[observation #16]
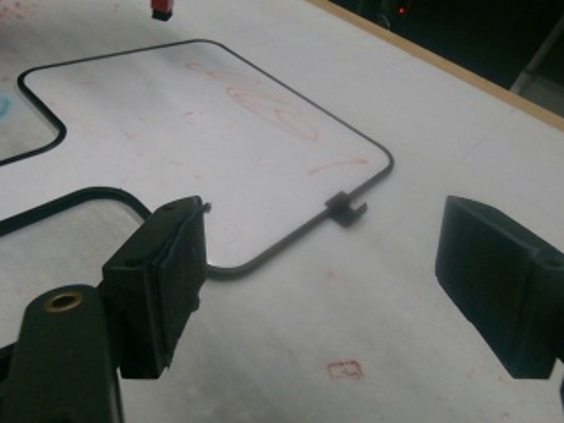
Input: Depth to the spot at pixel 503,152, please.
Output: Roughly 30.6 centimeters
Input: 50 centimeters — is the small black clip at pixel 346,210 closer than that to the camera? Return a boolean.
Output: True
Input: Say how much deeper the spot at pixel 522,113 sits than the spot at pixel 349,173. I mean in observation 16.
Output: Roughly 13.1 centimeters
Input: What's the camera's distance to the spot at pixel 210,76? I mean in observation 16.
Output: Roughly 29.0 centimeters
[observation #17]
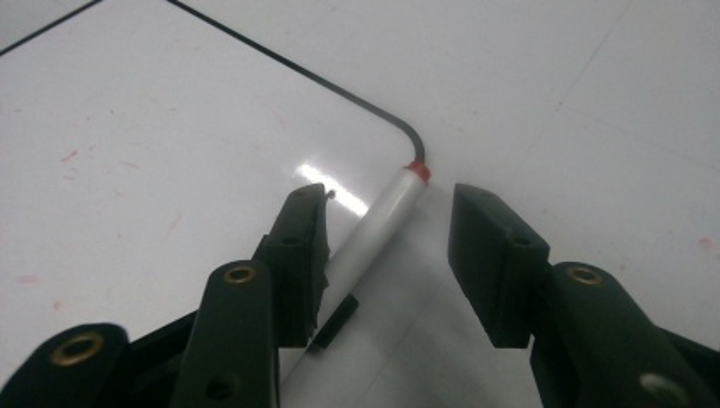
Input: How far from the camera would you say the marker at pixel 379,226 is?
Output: Roughly 11.7 centimeters
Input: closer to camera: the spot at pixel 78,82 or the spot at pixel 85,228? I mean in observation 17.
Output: The spot at pixel 85,228
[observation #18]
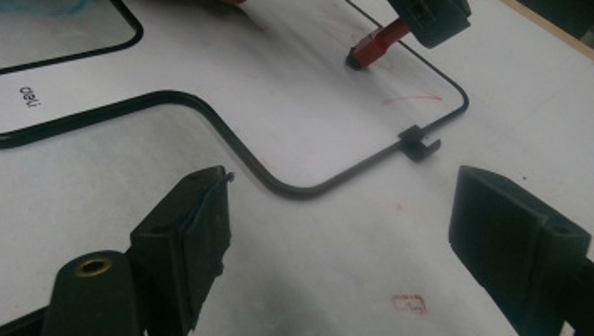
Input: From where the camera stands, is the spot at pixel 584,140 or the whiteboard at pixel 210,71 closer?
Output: The whiteboard at pixel 210,71
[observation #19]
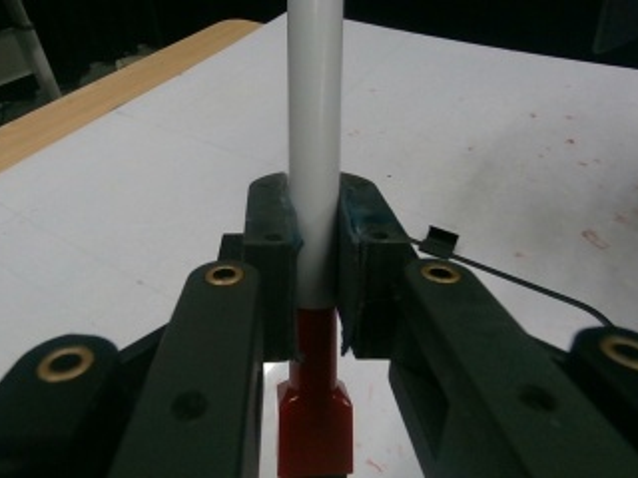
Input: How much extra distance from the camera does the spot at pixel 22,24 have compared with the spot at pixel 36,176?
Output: Roughly 105.4 centimeters
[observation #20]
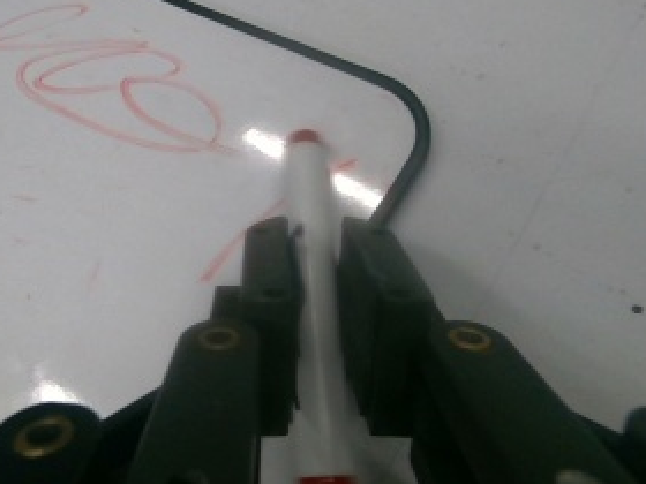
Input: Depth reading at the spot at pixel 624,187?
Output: Roughly 11.9 centimeters
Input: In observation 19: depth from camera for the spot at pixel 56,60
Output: Roughly 147.2 centimeters
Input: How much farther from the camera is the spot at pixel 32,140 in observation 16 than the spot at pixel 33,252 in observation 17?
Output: 8.5 centimeters
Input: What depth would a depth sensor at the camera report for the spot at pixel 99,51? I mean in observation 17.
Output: Roughly 17.9 centimeters
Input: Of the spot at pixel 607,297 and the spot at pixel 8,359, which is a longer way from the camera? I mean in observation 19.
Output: The spot at pixel 607,297
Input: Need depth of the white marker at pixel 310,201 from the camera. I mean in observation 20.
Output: Roughly 11.6 centimeters
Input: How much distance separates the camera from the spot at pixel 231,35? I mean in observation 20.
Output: Roughly 14.7 centimeters
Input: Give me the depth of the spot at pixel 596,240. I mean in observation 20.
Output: Roughly 11.6 centimeters
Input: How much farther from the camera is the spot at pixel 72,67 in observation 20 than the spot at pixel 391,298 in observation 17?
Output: 3.8 centimeters
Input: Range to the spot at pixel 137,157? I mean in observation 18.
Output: Roughly 15.6 centimeters
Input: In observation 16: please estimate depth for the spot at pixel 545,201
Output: Roughly 26.8 centimeters
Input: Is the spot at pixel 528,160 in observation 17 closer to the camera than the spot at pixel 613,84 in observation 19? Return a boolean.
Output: True
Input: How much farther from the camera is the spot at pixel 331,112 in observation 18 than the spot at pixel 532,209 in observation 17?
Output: 7.0 centimeters
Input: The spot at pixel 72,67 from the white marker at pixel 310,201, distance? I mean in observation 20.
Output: Roughly 9.7 centimeters
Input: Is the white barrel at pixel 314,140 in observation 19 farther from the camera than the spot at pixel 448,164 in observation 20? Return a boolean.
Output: False
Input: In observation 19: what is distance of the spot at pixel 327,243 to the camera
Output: Roughly 9.5 centimeters
